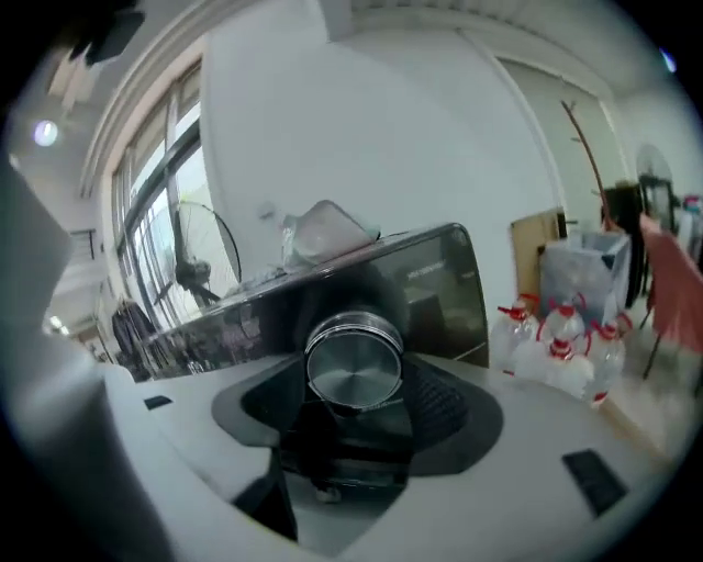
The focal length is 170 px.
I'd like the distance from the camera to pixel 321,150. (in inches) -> About 34.2 in.
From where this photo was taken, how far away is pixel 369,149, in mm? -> About 852 mm.
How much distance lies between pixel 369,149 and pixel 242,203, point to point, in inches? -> About 36.0 in.
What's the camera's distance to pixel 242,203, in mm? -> About 970 mm.
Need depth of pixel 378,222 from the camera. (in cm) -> About 94.6 cm.
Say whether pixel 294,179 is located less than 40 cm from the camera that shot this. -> No.
